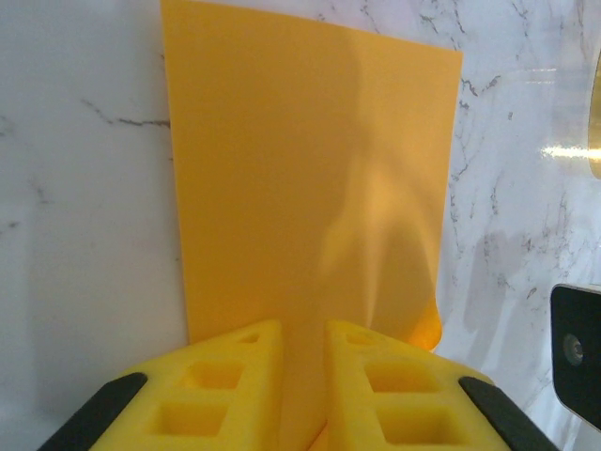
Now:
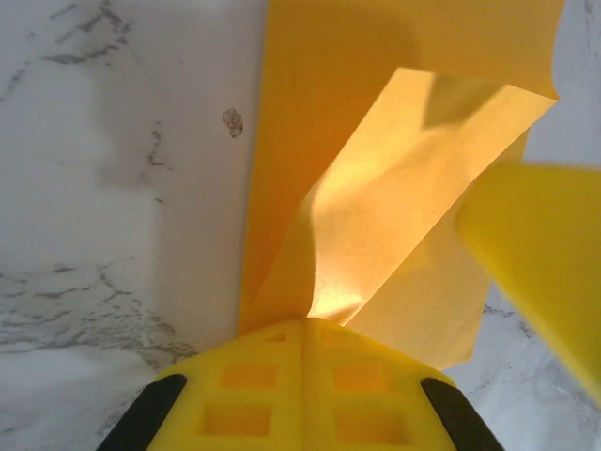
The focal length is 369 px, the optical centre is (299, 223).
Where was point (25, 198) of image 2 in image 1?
out of view
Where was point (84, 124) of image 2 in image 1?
out of view
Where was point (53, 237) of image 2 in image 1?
out of view
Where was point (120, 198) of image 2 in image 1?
out of view
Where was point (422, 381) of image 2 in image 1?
on the gripper
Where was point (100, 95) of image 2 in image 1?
out of view
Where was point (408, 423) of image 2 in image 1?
on the gripper
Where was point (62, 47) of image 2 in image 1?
out of view
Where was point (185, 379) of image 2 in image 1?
on the gripper
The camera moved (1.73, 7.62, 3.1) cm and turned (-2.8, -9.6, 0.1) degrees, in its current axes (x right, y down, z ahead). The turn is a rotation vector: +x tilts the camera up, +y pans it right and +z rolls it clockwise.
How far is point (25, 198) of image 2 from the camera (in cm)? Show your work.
In image 1: out of view, so can't triangulate
Depth ≈ 5.7 cm
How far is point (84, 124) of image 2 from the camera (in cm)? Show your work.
In image 1: out of view, so can't triangulate
Depth ≈ 5.8 cm
